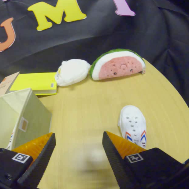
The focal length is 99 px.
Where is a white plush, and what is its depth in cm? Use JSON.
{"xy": [72, 71], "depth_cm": 46.0}
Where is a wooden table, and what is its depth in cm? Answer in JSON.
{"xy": [89, 109], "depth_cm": 38.4}
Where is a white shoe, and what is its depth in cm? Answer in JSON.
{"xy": [133, 122], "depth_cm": 24.4}
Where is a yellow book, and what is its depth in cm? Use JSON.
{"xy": [34, 82], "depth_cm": 49.9}
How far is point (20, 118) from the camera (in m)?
0.219
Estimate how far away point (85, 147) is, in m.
0.269
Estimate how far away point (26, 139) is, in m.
0.211
